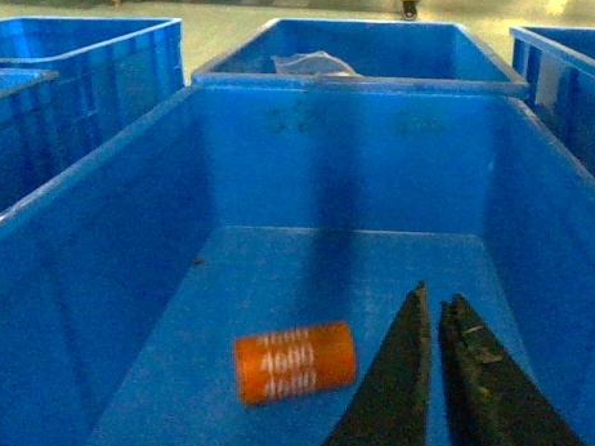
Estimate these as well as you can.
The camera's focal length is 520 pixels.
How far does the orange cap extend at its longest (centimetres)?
7.9 centimetres
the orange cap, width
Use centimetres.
4.4 centimetres
